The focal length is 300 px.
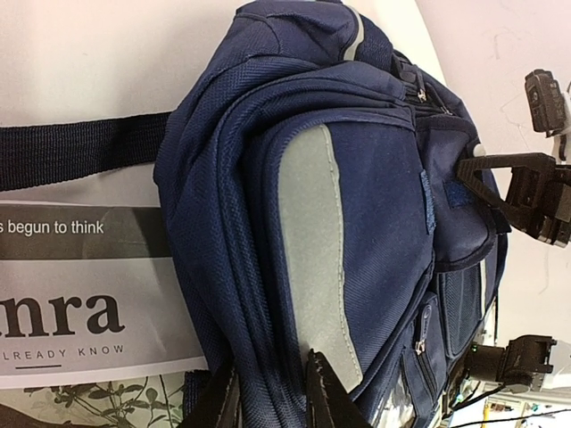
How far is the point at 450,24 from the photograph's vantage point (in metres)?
0.41

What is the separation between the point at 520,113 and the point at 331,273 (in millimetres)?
519

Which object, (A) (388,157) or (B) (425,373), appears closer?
(A) (388,157)

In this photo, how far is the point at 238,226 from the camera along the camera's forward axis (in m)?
0.08

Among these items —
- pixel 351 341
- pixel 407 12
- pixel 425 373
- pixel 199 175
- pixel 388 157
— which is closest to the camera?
pixel 199 175

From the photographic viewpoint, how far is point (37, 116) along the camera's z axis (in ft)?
0.34

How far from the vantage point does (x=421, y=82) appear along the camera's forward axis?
240mm

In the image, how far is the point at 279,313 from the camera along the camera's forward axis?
0.270ft

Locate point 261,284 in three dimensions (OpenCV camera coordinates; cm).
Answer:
(-0.4, 2.1, 8.3)

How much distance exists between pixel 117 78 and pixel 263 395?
15.3 centimetres

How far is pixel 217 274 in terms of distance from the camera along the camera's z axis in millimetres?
78

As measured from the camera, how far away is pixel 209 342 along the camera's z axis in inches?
3.48

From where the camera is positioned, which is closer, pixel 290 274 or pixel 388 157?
pixel 290 274

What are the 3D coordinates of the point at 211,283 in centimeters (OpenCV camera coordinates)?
(-1.8, 2.1, 8.0)

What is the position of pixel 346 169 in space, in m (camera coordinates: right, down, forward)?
(0.025, -0.014, 0.110)

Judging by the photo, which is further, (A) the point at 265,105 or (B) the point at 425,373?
(B) the point at 425,373

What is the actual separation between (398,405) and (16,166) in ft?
0.87

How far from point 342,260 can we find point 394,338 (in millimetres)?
75

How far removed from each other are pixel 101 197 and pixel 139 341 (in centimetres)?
6.8

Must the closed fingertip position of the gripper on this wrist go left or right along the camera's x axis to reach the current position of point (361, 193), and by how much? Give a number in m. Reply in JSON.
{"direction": "right", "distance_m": 0.033}

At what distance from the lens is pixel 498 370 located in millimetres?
333

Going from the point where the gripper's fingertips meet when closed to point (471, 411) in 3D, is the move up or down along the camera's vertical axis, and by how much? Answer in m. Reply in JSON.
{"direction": "down", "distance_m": 0.415}

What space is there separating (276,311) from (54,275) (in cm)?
7.4

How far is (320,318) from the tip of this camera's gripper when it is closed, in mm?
21

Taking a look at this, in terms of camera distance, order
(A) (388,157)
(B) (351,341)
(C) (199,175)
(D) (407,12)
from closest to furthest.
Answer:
(C) (199,175) < (B) (351,341) < (A) (388,157) < (D) (407,12)

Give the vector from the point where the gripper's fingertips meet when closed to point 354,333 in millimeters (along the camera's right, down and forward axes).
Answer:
(31, -1, 20)

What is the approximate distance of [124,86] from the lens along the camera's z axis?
0.13m
